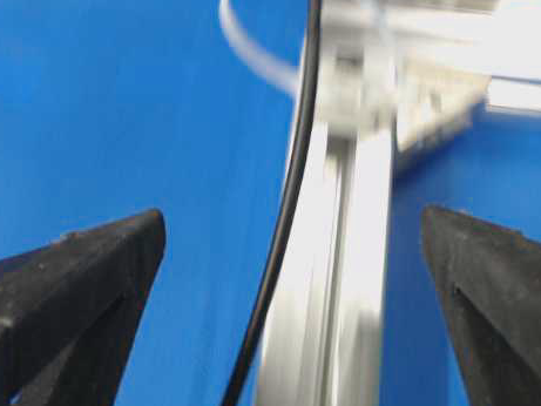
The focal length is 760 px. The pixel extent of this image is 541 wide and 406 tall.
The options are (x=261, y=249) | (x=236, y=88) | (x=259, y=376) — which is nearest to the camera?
(x=259, y=376)

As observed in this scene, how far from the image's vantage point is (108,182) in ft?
0.75

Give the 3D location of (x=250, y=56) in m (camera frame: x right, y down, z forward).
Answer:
(-0.005, -0.039, 0.201)

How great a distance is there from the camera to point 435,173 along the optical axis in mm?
227

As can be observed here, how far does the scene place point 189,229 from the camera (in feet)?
0.73

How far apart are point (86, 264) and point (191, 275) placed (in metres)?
0.10

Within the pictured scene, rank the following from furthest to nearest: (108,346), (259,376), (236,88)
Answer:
1. (236,88)
2. (259,376)
3. (108,346)

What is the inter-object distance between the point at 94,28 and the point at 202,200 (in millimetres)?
73

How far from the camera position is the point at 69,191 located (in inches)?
8.95

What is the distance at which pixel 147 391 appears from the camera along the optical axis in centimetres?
20.3

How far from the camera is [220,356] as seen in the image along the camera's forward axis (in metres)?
0.21

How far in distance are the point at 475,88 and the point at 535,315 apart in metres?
0.13

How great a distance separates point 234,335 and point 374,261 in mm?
46

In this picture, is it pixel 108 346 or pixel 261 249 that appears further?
pixel 261 249

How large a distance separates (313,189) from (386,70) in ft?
0.13

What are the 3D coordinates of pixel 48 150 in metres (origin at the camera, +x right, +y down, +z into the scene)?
(-0.067, -0.016, 0.233)

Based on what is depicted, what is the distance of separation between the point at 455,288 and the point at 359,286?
0.184 ft

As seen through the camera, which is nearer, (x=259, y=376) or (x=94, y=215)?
(x=259, y=376)

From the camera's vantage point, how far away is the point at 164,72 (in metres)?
0.24

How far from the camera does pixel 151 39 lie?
250 mm

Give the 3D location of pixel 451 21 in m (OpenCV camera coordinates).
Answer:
(0.052, -0.052, 0.218)

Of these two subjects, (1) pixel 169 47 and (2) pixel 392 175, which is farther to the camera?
(1) pixel 169 47

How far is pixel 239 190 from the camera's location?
8.91 inches
